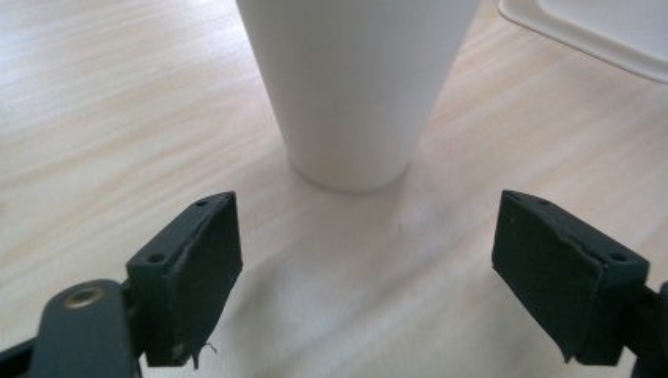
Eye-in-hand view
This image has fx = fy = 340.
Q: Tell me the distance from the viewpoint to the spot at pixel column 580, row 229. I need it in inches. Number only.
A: 2.9
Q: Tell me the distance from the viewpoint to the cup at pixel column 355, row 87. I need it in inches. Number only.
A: 3.5
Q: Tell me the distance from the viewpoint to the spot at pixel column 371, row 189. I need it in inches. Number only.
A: 5.6
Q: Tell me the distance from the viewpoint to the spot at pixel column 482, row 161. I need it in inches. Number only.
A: 5.9
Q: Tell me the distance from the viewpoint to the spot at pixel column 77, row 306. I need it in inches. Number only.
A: 2.3
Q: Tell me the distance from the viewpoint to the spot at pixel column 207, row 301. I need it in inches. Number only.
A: 3.0
